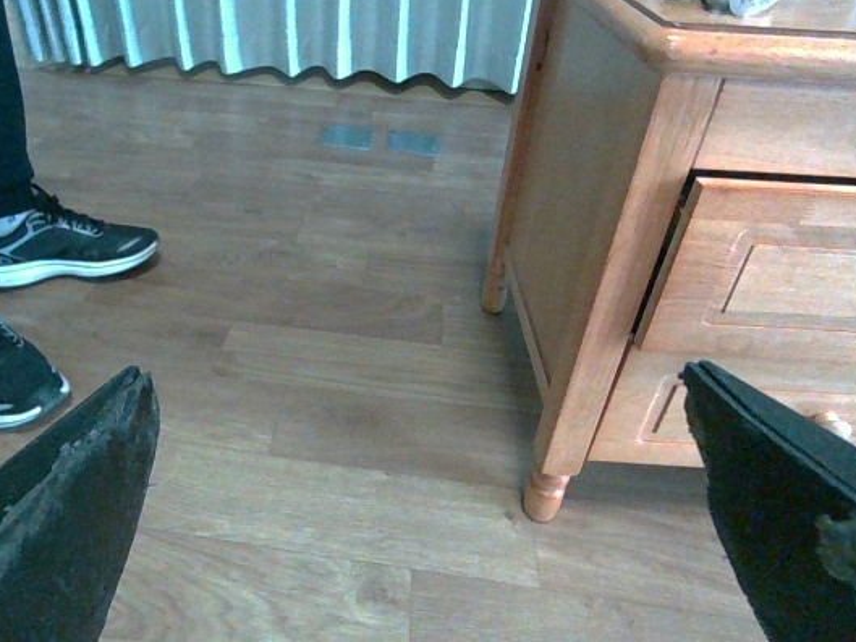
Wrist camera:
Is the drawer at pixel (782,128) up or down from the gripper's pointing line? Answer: down
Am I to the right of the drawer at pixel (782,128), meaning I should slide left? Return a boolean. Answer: false
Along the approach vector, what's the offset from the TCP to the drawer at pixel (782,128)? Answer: 320 mm
